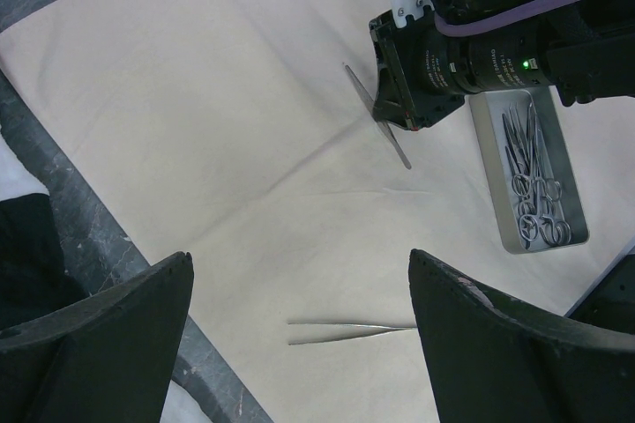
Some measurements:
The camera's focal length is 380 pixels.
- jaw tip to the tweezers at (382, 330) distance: 27.6 cm
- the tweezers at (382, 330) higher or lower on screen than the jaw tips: lower
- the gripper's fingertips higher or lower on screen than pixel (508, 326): higher
